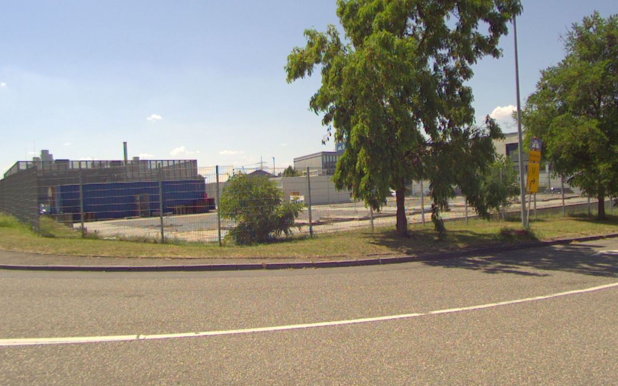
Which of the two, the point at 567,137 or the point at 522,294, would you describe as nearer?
the point at 522,294

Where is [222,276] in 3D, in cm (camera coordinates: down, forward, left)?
(154, 902, 167)

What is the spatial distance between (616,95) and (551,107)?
2560mm

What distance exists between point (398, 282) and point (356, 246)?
3866mm

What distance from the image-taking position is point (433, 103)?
39.8 feet

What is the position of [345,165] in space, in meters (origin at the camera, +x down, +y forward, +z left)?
(-0.77, 14.01, -1.07)

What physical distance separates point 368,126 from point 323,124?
271 cm

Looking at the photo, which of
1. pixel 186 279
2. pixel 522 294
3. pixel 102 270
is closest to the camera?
pixel 522 294

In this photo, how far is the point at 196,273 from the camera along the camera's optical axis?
29.2 ft

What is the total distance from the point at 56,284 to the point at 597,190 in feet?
67.3

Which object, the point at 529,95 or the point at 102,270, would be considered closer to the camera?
the point at 102,270

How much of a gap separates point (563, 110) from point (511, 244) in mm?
11160

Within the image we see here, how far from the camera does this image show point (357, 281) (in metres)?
8.69

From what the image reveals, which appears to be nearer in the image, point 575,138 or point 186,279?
point 186,279

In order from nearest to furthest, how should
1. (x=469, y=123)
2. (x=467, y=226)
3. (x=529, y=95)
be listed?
(x=469, y=123)
(x=467, y=226)
(x=529, y=95)

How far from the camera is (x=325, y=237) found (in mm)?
15652

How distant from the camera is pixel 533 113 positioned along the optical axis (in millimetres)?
21725

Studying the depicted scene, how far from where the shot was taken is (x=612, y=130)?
2029cm

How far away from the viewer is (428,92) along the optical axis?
1232 cm

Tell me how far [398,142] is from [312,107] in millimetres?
3132

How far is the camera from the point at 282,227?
13.5 m

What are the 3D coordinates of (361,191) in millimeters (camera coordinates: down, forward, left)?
(-43, 12250, -1322)

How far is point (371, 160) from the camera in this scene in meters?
11.5
